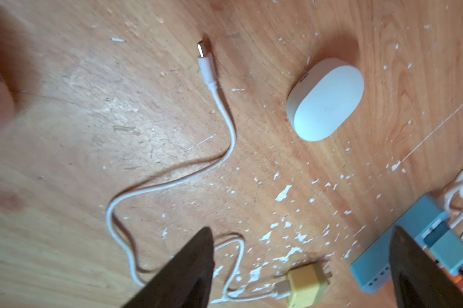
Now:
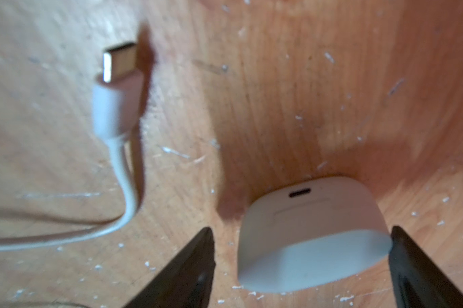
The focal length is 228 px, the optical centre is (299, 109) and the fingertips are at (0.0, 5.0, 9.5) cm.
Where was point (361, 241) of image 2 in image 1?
[344, 75]
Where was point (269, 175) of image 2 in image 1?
[286, 81]
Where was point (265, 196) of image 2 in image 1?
[290, 93]
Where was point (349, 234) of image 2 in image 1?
[332, 72]
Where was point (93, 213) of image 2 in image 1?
[217, 148]
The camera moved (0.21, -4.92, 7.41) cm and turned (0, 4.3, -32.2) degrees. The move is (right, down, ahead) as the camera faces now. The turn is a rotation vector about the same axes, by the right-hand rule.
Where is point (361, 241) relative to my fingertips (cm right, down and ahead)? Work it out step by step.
In image 1: (344, 75)
Lens distortion: small
Without the rotation = (344, 75) rotated by (0, -4.3, 32.2) degrees = (338, 100)
Parallax in y = 100 - 241 = -141 px
Pixels from centre = 100 - 109 = -9 px
Depth = (focal length * move down - pixels from centre * move ahead) / parallax = (228 * (-4.92) - (-9) * 7.41) / (-141) = (-1121.76 - (-66.69)) / (-141) = -1055.07 / (-141) = 7.5 cm
Right of the camera ~ 2.0 cm
Down from the camera ~ 4.1 cm
From the fingertips = (right, down, depth) - fingertips = (2.0, 4.1, 7.5) - (0.0, 5.0, 9.5) = (2.0, -0.9, -2.0) cm
Between the fingers? no
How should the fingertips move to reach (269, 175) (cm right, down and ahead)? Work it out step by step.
In image 1: (286, 81)
Lens distortion: small
Without the rotation = (286, 81) rotated by (0, -4.3, 32.2) degrees = (287, 74)
Parallax in y = 74 - 175 = -101 px
Pixels from centre = 74 - 109 = -35 px
Depth = (focal length * move down - pixels from centre * move ahead) / parallax = (228 * (-4.92) - (-35) * 7.41) / (-101) = (-1121.76 - (-259.35)) / (-101) = -862.41 / (-101) = 8.5 cm
Right of the camera ~ -1.1 cm
Down from the camera ~ 2.3 cm
From the fingertips = (right, down, depth) - fingertips = (-1.1, 2.3, 8.5) - (0.0, 5.0, 9.5) = (-1.1, -2.7, -1.0) cm
Between the fingers? no
